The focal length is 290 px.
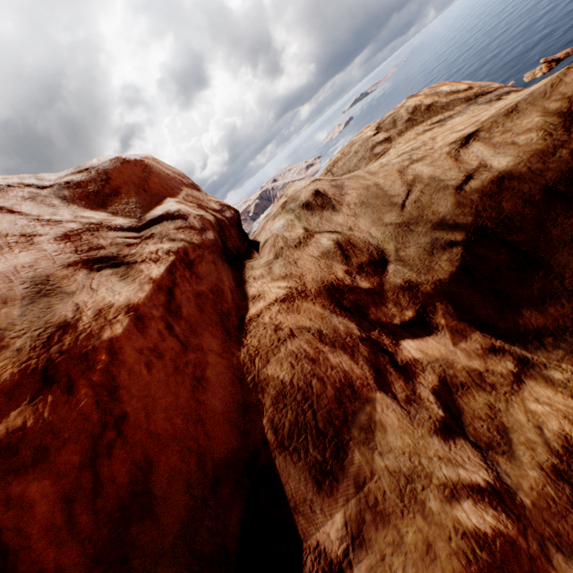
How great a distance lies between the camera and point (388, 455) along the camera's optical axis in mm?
2867

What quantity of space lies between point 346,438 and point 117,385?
88.4 inches

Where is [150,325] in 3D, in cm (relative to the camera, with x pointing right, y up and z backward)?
(-151, -43, -319)

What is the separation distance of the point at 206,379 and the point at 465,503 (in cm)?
279

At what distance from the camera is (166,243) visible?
448cm

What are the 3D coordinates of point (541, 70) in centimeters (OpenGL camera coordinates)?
(6062, 5146, -6819)

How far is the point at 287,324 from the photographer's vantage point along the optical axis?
3975mm

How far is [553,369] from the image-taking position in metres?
3.84

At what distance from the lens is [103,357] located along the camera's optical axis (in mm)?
2637

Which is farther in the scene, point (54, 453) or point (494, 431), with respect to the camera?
point (494, 431)

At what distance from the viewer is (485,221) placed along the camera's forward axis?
4.57 meters

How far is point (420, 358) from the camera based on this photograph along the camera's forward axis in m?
4.07

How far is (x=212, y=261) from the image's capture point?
463cm

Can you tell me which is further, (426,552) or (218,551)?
(218,551)

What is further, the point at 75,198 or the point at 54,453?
the point at 75,198

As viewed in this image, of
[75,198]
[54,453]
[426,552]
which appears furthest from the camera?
[75,198]

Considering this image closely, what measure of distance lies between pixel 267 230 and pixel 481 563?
259 inches

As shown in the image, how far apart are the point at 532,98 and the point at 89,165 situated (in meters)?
8.38

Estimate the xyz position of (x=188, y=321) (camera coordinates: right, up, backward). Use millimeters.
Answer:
(-1254, -452, -3664)

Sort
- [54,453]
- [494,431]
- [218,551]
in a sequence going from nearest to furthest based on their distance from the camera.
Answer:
[54,453] < [218,551] < [494,431]

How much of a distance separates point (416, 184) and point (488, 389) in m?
4.00

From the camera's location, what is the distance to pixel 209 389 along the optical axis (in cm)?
329

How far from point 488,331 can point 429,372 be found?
4.32 ft
